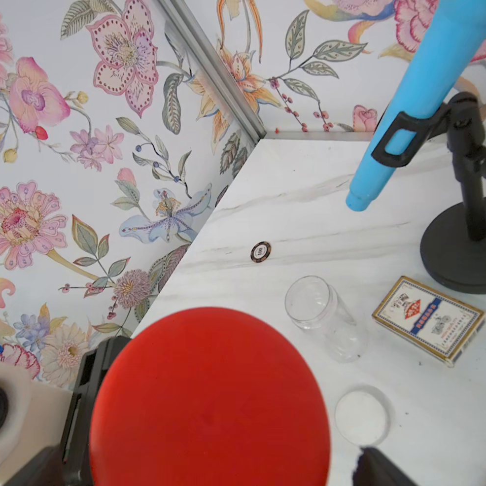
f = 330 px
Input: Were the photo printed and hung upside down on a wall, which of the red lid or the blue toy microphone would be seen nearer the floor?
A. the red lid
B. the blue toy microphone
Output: B
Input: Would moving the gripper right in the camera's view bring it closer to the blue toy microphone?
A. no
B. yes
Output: B
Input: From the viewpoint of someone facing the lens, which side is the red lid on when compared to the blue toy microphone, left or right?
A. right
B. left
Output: A
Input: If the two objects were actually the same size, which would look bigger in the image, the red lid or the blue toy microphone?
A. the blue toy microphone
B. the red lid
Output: B
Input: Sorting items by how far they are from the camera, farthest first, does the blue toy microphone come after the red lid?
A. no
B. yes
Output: A
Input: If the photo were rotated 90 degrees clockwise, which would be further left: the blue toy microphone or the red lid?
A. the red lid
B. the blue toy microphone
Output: A
